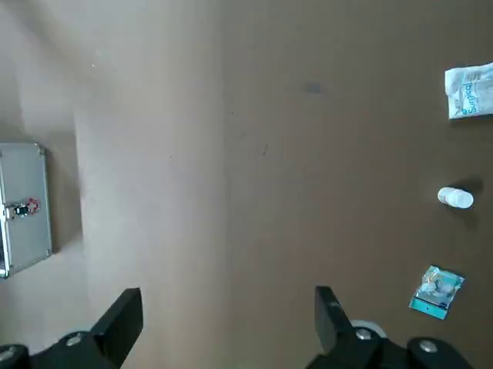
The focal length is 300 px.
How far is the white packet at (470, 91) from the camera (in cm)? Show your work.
Real span ≈ 8.9 cm
Edge pixels: (467, 67), (473, 115)
Apparent span = √((473 - 467)² + (115 - 67)²) = 48 px
Depth = focal length · real span / apparent span = 300 · 8.9 / 48 = 55.6 cm
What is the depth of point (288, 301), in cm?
63.2
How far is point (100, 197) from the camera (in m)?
0.636
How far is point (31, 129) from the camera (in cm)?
62.8
